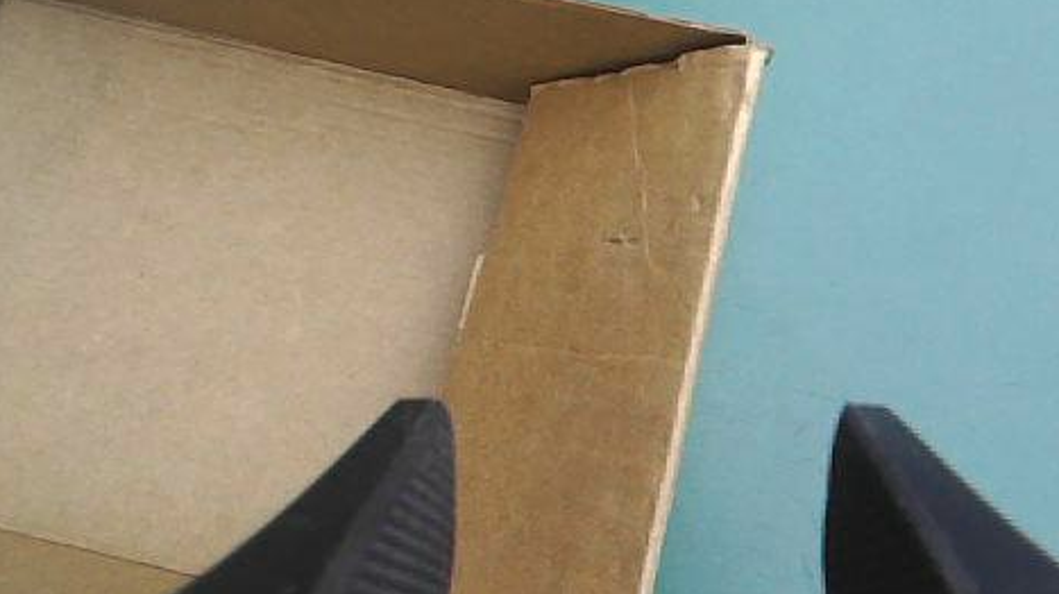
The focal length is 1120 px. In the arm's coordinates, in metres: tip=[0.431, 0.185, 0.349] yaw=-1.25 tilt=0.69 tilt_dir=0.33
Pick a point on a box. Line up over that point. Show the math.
Box: at (250, 184)
Where the gripper would land: (633, 529)
Error right in the picture: about -0.137 m
Error up in the picture: about 0.118 m
Picture right, in the arm's axes = (cos(yaw), sin(yaw)) = (cos(-1.25), sin(-1.25)) = (0.315, -0.949)
Picture up, in the arm's axes = (-sin(yaw), cos(yaw)) = (0.949, 0.315)
Move = error right * picture right + error up * picture up = -0.137 * (0.315, -0.949) + 0.118 * (0.949, 0.315) = (0.069, 0.167) m
Target = tip + move = (0.431, 0.185) + (0.069, 0.167) = (0.500, 0.352) m
Distance to move = sqrt(0.069^2 + 0.167^2) = 0.181 m
Already lined up (within 0.02 m)? 0.181 >= 0.02, so no
